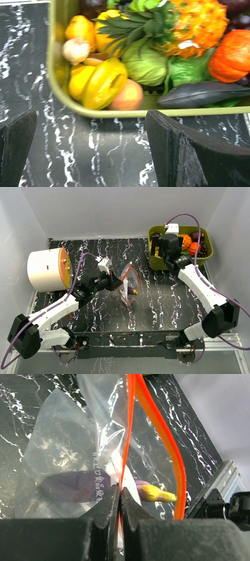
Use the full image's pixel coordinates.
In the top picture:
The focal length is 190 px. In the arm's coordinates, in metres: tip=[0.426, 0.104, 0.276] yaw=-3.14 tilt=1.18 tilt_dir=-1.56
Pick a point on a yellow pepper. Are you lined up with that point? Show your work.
Yellow pepper: pixel (104, 83)
Going straight down, the gripper lands at: (96, 137)
Error right in the picture ≈ 0.015 m
Error up in the picture ≈ 0.071 m
Picture right, in the arm's axes = (cos(yaw), sin(yaw)) = (cos(-3.14), sin(-3.14)) = (-1.000, -0.002)
Picture up, in the arm's axes = (-sin(yaw), cos(yaw)) = (0.002, -1.000)
Move = error right × picture right + error up × picture up = 0.015 × (-1.000, -0.002) + 0.071 × (0.002, -1.000) = (-0.015, -0.071) m
Goal = tip + move = (0.426, 0.104) + (-0.015, -0.071) = (0.411, 0.033) m
Distance to move = √((-0.015)² + (-0.071)²) = 0.073 m
Lined up (within 0.02 m)? 0.073 ≥ 0.02, so no
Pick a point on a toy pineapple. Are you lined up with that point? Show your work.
Toy pineapple: pixel (194, 20)
Going straight down, the gripper lands at: (96, 137)
Error right in the picture ≈ 0.136 m
Error up in the picture ≈ 0.138 m
Picture right, in the arm's axes = (cos(yaw), sin(yaw)) = (cos(-3.14), sin(-3.14)) = (-1.000, -0.002)
Picture up, in the arm's axes = (-sin(yaw), cos(yaw)) = (0.002, -1.000)
Move = error right × picture right + error up × picture up = 0.136 × (-1.000, -0.002) + 0.138 × (0.002, -1.000) = (-0.136, -0.138) m
Goal = tip + move = (0.426, 0.104) + (-0.136, -0.138) = (0.290, -0.034) m
Distance to move = √((-0.136)² + (-0.138)²) = 0.194 m
Lined up (within 0.02 m)? 0.194 ≥ 0.02, so no
